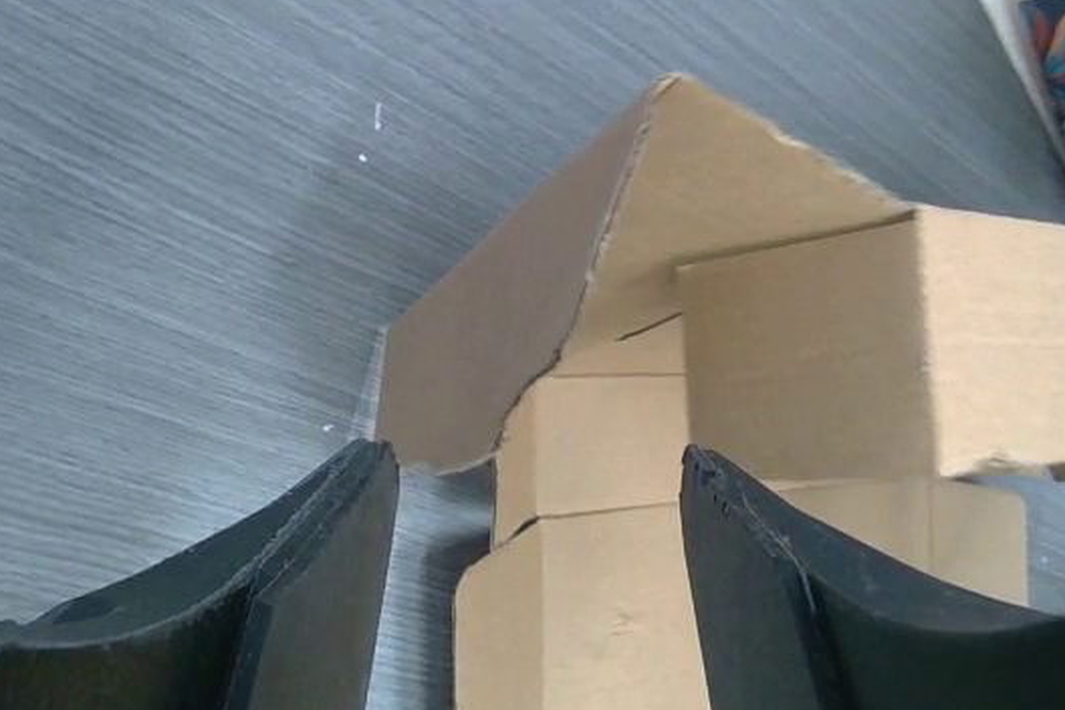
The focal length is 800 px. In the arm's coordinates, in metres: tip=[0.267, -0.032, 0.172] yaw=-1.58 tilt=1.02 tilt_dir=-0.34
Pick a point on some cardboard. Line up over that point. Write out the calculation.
Cardboard: at (589, 442)
Where the gripper would land: (334, 439)
Offset right in the picture ~ 0.109 m
Offset up in the picture ~ -0.002 m
Picture right, in the arm's axes = (cos(yaw), sin(yaw)) = (cos(-1.58), sin(-1.58)) = (-0.009, -1.000)
Picture up, in the arm's axes = (-sin(yaw), cos(yaw)) = (1.000, -0.009)
Move = offset right * picture right + offset up * picture up = 0.109 * (-0.009, -1.000) + (-0.002) * (1.000, -0.009) = (-0.003, -0.109) m
Target = tip + move = (0.267, -0.032) + (-0.003, -0.109) = (0.264, -0.141) m
Length of the move = sqrt((-0.003)**2 + (-0.109)**2) = 0.109 m
Lined up before moving (within 0.02 m)? 0.109 >= 0.02, so no
